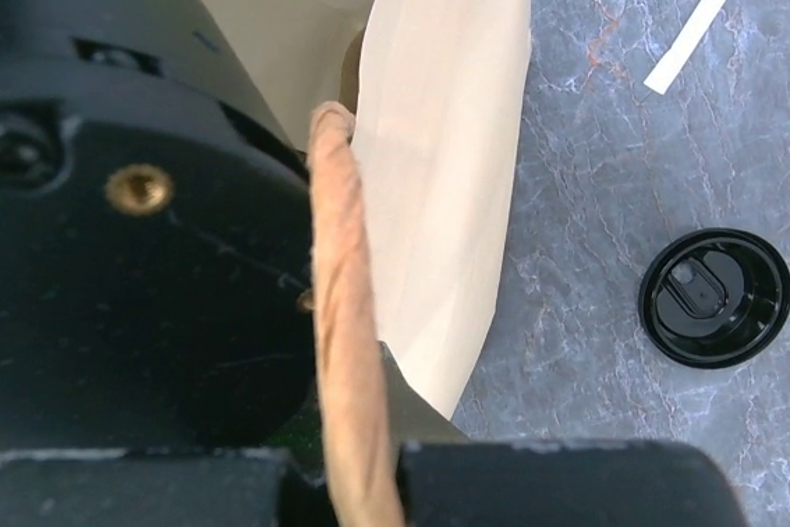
How far into the scene is the black lid, counting from the camera?
352 millimeters
would the black lid be more than 200 millimeters across
(yes/no)
no
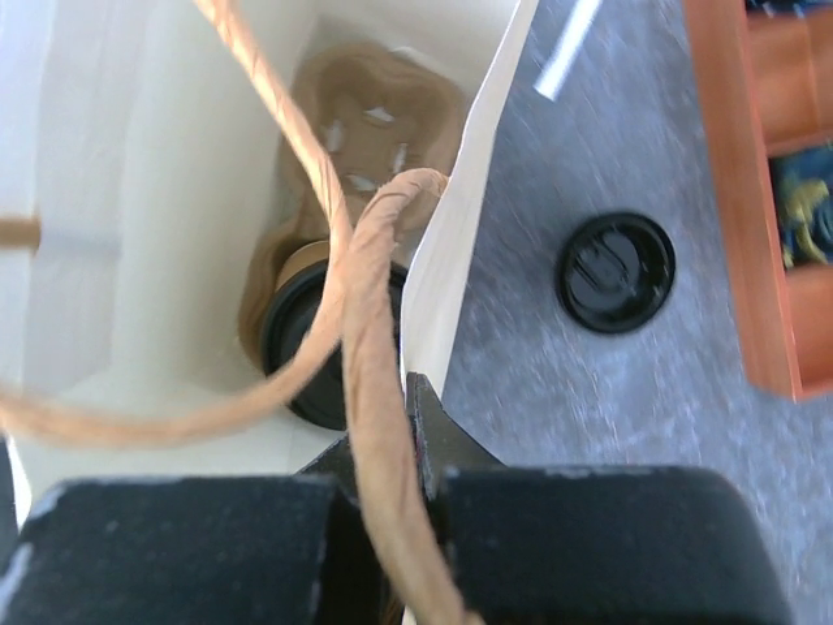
How far into the scene is the black lid located at (614, 274), counting from the camera?
378 millimeters
